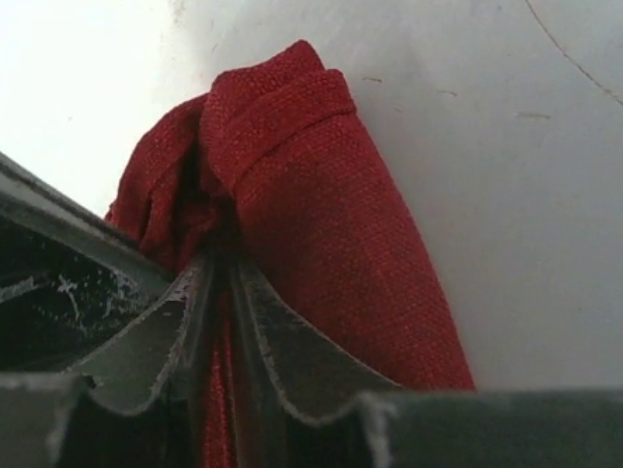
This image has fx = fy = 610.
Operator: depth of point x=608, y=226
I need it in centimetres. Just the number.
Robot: 9.5
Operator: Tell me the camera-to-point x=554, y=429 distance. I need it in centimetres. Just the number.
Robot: 3.5
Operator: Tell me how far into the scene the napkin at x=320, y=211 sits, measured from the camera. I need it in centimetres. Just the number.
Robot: 11.3
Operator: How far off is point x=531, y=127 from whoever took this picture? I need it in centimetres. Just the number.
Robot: 10.2
